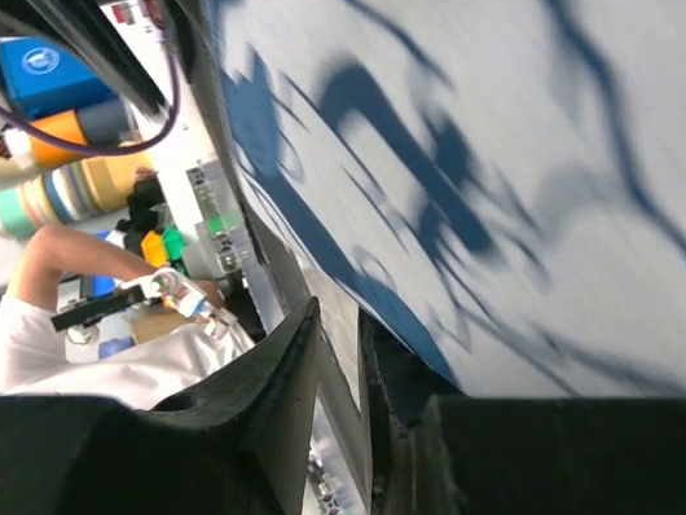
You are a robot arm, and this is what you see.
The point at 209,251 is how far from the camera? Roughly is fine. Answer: 1.03 meters.
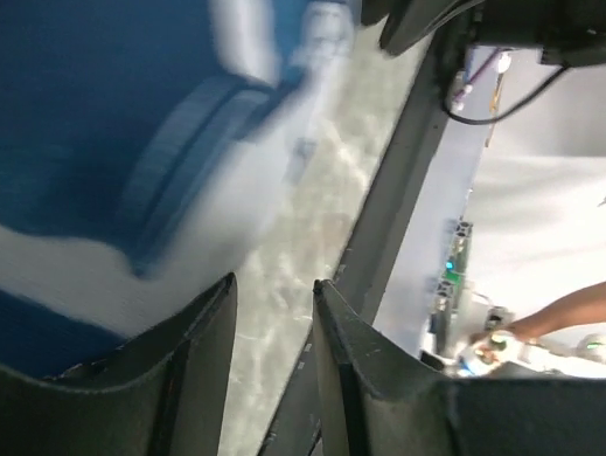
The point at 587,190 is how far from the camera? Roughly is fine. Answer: 1.08 meters.
